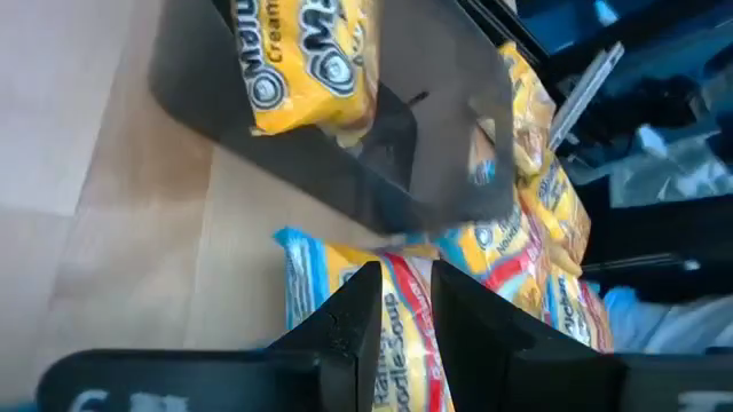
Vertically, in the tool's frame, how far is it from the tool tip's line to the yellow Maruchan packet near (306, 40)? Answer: Just 6.7 cm up.
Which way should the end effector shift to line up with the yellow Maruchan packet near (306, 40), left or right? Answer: Left.
